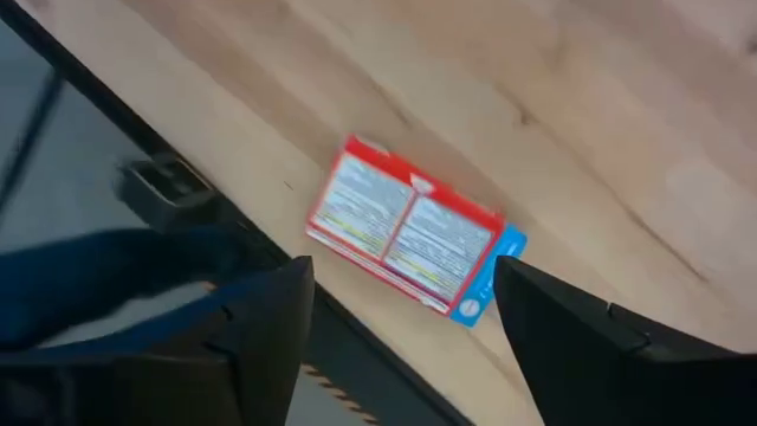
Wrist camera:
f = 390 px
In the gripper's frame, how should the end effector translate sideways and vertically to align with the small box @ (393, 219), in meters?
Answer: left: 0.001, down: 0.035
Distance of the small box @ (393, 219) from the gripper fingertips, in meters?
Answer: 0.141
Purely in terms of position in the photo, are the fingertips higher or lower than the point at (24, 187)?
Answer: lower
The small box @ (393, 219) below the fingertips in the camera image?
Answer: no
